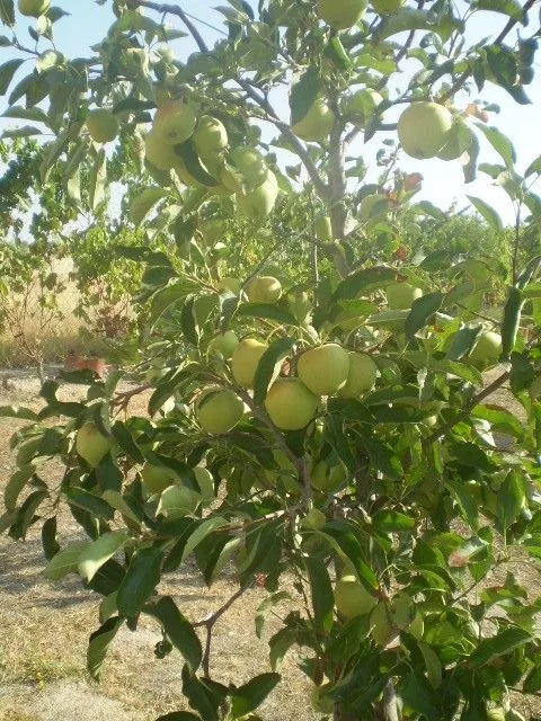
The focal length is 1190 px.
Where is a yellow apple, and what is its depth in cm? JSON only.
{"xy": [424, 128], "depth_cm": 153.6}
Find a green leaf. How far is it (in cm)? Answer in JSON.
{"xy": [177, 630], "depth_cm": 138.4}
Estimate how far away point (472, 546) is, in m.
1.52
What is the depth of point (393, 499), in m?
1.63
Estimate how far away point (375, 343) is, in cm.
162.1
